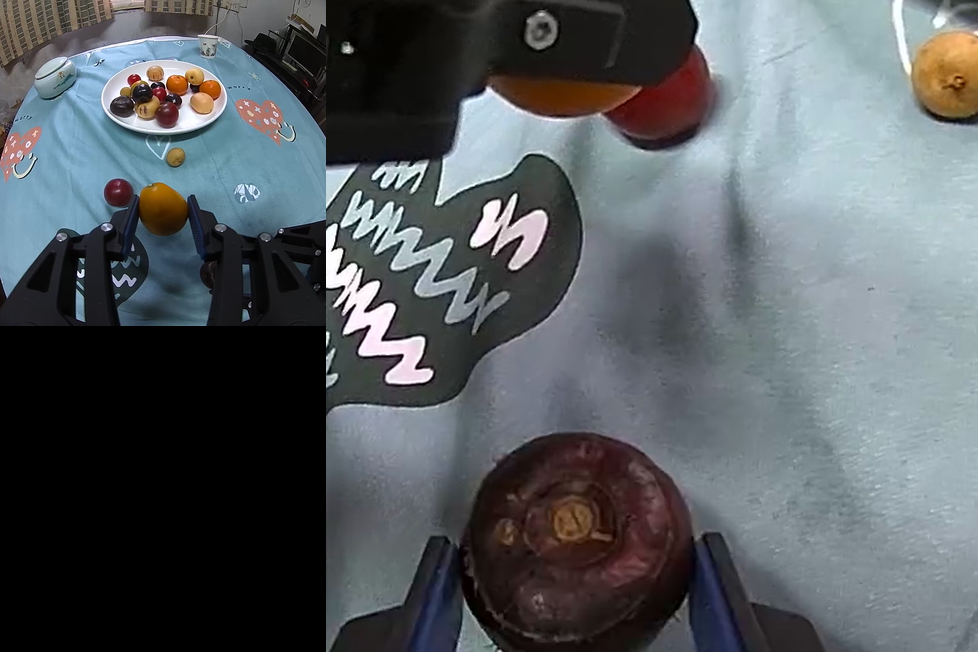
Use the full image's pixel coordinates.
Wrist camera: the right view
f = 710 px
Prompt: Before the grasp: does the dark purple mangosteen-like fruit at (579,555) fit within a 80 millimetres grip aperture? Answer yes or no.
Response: Yes.

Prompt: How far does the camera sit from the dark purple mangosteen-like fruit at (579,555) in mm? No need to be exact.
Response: 110

